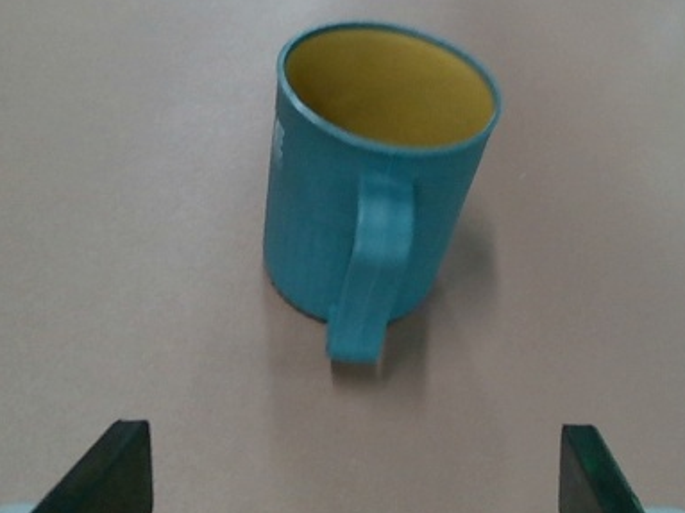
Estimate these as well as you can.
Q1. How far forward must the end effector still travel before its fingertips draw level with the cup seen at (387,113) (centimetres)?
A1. 13.0 centimetres

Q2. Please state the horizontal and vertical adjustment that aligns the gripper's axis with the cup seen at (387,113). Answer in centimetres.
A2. 0.4 centimetres right, 7.6 centimetres up

